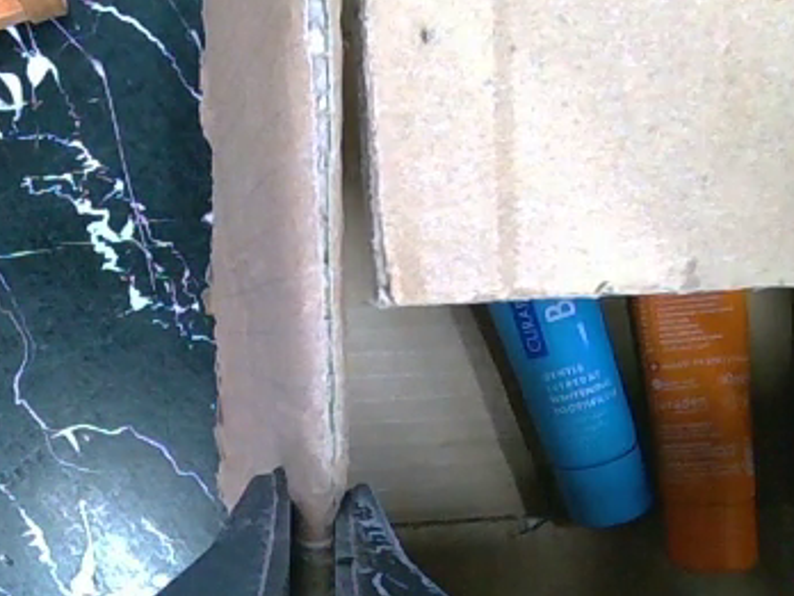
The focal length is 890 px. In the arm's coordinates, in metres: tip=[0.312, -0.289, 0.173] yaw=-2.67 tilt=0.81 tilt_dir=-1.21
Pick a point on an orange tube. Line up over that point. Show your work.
Orange tube: pixel (690, 336)
Where the gripper would land: (266, 413)
Offset right in the picture ≈ 0.133 m
Offset up in the picture ≈ 0.028 m
Picture right, in the arm's axes = (cos(yaw), sin(yaw)) = (cos(-2.67), sin(-2.67)) = (-0.891, -0.454)
Picture up, in the arm's axes = (-sin(yaw), cos(yaw)) = (0.454, -0.891)
Move = offset right × picture right + offset up × picture up = 0.133 × (-0.891, -0.454) + 0.028 × (0.454, -0.891) = (-0.106, -0.085) m
New position = tip + move = (0.312, -0.289) + (-0.106, -0.085) = (0.206, -0.374) m
Distance to move = √((-0.106)² + (-0.085)²) = 0.136 m
Lined up already (within 0.02 m)? 0.136 ≥ 0.02, so no
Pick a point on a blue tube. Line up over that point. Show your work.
Blue tube: pixel (557, 341)
Where the gripper would land: (266, 413)
Offset right in the picture ≈ 0.091 m
Offset up in the picture ≈ 0.026 m
Picture right, in the arm's axes = (cos(yaw), sin(yaw)) = (cos(-2.67), sin(-2.67)) = (-0.891, -0.454)
Picture up, in the arm's axes = (-sin(yaw), cos(yaw)) = (0.454, -0.891)
Move = offset right × picture right + offset up × picture up = 0.091 × (-0.891, -0.454) + 0.026 × (0.454, -0.891) = (-0.069, -0.064) m
New position = tip + move = (0.312, -0.289) + (-0.069, -0.064) = (0.243, -0.353) m
Distance to move = √((-0.069)² + (-0.064)²) = 0.094 m
Lined up already (within 0.02 m)? 0.094 ≥ 0.02, so no
